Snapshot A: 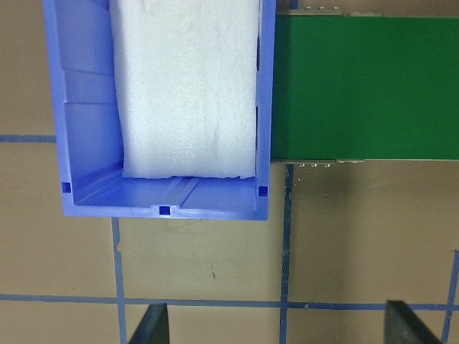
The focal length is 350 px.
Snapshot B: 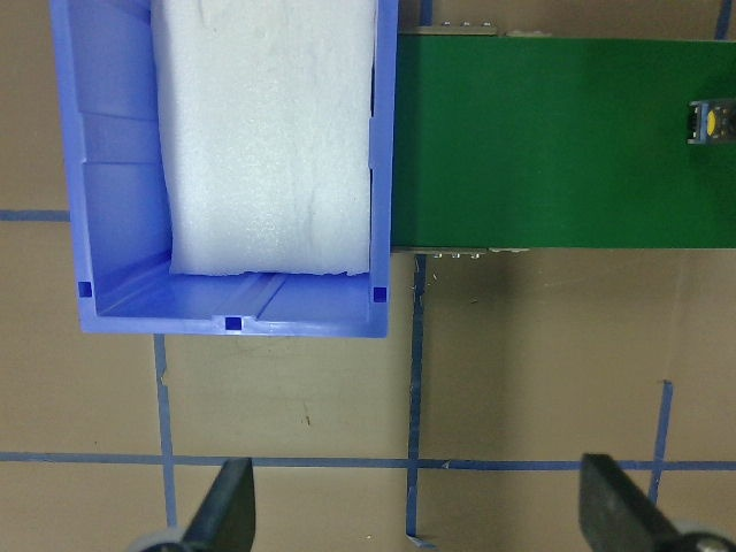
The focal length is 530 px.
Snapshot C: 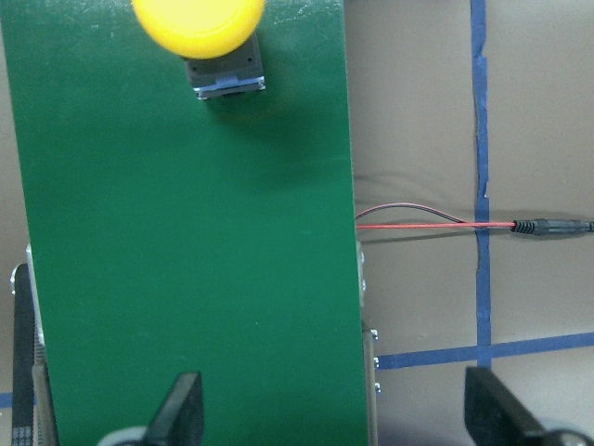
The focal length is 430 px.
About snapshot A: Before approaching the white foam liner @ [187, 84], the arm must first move 0.083 m to the left and 0.145 m up.
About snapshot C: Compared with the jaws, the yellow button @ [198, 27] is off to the left.
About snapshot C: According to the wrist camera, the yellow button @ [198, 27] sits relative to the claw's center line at 0.118 m up.
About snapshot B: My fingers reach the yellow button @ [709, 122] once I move 0.225 m to the right, 0.142 m up and 0.234 m forward.
